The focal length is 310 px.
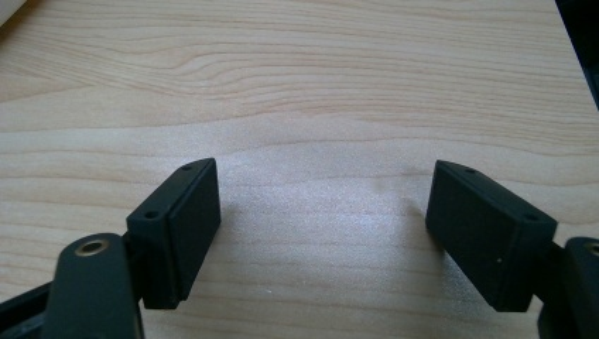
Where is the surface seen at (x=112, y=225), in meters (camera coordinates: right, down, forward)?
(-0.063, 0.019, 0.103)

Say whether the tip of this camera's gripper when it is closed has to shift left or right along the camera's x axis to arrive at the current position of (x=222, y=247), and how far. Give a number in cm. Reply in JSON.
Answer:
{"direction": "left", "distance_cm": 3.4}

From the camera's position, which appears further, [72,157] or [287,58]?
[287,58]

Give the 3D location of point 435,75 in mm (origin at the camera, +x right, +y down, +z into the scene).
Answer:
(62, -42, 138)

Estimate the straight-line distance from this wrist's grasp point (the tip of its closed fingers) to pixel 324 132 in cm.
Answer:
2.4

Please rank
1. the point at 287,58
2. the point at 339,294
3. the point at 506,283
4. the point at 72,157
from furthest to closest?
the point at 287,58
the point at 72,157
the point at 339,294
the point at 506,283

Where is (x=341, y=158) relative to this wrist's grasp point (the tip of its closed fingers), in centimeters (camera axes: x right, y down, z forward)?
(0.7, -1.0, 0.4)

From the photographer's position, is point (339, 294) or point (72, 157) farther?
point (72, 157)

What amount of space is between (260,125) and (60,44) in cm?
10.7

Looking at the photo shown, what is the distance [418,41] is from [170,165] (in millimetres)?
127

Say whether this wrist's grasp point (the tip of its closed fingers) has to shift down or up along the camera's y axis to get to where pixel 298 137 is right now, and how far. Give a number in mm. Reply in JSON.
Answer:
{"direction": "up", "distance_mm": 19}

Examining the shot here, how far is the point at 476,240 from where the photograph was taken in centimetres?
7.2

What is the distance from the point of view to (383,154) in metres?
0.118

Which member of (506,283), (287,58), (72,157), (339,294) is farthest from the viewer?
(287,58)

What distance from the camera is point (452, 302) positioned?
94mm

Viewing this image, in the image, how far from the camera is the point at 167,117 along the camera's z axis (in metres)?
0.124

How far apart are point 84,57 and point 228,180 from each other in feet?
0.313

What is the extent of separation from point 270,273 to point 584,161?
127 mm

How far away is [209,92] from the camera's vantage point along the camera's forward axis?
0.429 feet

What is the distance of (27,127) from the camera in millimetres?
121

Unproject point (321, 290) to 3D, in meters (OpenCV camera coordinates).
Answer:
(0.007, 0.038, 0.095)

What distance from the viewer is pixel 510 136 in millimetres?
123

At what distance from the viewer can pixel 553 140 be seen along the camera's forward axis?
0.123m

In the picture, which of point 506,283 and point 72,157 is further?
point 72,157

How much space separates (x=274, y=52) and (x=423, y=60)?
6.9 centimetres

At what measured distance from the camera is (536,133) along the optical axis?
0.407ft

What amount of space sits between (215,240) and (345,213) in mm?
45
